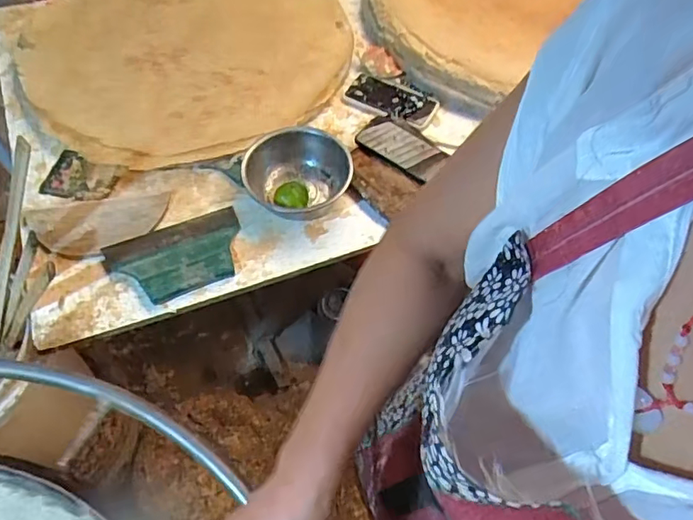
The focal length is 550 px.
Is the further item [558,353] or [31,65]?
[31,65]

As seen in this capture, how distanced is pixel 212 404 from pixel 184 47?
2.328 ft

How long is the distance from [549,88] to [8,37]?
1111 mm

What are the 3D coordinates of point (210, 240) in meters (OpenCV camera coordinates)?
(-0.205, -0.029, 0.820)

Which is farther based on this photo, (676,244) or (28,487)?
(28,487)

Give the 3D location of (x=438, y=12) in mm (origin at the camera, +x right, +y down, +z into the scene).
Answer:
(171, -458, 1011)

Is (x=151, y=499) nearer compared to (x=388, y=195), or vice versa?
(x=388, y=195)

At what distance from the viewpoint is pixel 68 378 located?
21.92 inches

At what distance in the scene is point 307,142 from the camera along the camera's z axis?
2.908ft

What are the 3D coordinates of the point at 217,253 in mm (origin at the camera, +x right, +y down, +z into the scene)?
(-189, -9, 802)

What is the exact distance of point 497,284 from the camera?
31.3 cm

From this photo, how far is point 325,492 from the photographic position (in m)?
0.392

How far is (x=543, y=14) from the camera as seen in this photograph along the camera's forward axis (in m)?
1.038

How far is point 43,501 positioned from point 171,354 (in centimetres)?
99.1

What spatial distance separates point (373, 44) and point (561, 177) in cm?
85.1

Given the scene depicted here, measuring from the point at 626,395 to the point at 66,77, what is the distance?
3.468 feet

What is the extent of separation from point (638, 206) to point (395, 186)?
0.652 metres

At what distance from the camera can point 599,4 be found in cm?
25.2

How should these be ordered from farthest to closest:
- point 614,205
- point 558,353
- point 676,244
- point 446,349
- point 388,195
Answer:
point 388,195 > point 446,349 > point 558,353 > point 614,205 > point 676,244

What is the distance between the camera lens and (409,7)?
1.024m

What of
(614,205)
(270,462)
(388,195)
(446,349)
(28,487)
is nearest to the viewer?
(614,205)

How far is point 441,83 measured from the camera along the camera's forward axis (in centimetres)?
97.8

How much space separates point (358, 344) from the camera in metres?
0.419
